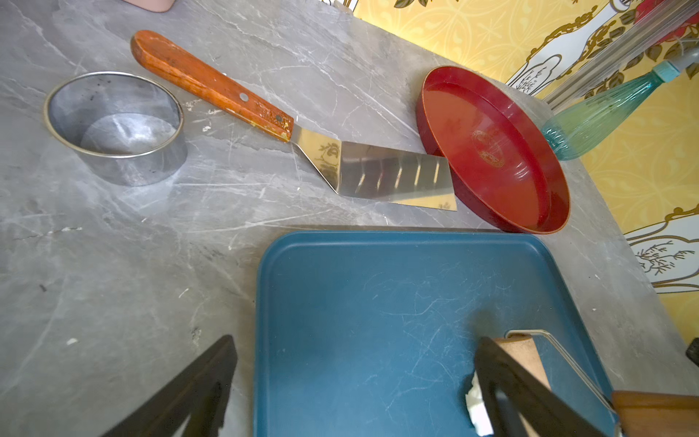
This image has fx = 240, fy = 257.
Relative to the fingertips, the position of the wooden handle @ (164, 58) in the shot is higher.
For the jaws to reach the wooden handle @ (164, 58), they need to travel 130 mm to the left, 100 mm up and 132 mm forward.
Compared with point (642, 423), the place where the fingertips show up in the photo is higher.
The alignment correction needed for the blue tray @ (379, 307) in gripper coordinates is 25 mm to the right and 80 mm down.
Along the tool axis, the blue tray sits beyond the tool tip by 94 mm.
